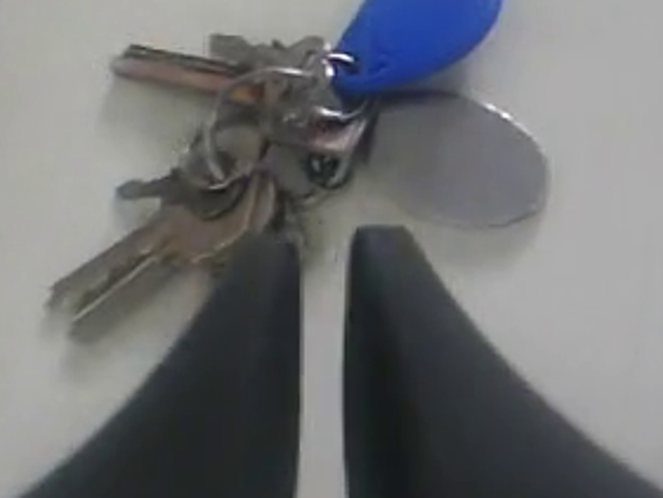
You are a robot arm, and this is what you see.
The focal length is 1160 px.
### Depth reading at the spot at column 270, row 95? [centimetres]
22.9 cm

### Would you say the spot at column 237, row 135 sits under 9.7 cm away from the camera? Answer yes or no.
no

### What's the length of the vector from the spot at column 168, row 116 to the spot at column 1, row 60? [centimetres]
4.4 cm

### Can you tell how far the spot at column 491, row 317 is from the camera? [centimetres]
21.5 cm

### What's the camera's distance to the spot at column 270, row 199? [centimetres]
22.7 cm

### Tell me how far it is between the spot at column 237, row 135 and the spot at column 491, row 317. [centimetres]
6.1 cm

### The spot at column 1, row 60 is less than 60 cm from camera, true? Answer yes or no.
yes

